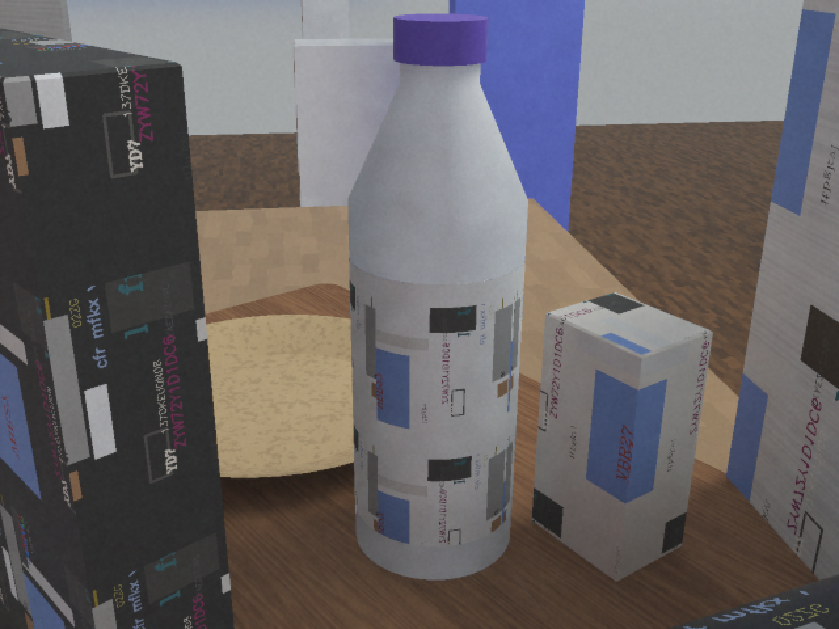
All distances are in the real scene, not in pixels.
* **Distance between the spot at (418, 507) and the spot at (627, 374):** 3 in
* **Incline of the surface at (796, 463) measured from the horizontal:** 90 degrees
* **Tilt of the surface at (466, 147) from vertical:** 25 degrees
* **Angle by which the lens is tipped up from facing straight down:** 67 degrees
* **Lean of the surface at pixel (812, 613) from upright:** 75 degrees
